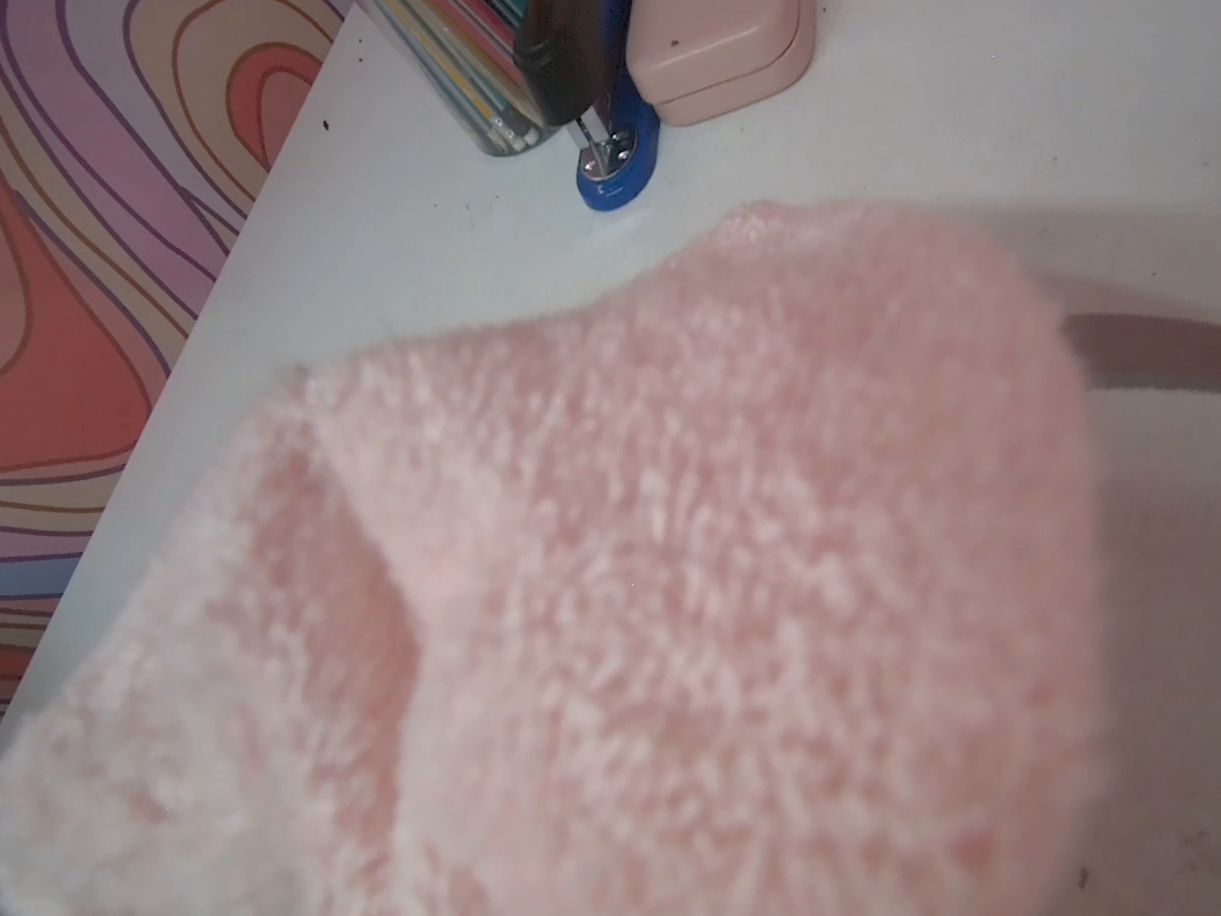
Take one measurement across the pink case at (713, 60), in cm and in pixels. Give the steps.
Physical size ≈ 7.0 cm
Endpoints: (627, 60), (809, 60)
Size in pixels = 809 - 627 = 182 px
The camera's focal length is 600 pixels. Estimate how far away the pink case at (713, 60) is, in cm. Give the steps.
Depth = focal length * physical size / size in pixels = 600 * 7.0 / 182 = 23.1 cm
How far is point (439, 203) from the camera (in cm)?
32.1
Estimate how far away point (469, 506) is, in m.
0.049
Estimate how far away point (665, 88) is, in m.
0.236
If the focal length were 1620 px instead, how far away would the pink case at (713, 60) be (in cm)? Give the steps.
Depth = focal length * physical size / size in pixels = 1620 * 7.0 / 182 = 62.3 cm
